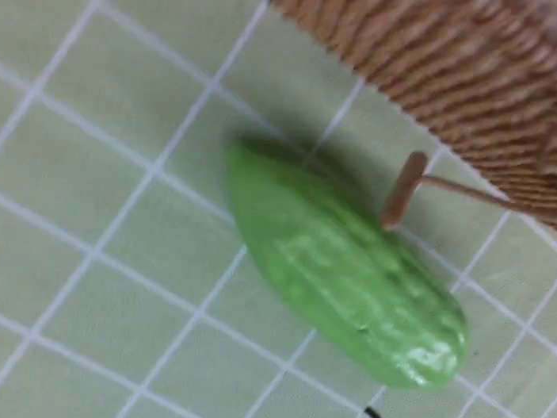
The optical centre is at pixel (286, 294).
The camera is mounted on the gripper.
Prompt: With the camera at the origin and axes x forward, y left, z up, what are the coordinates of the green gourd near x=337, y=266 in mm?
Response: 239, -17, 9

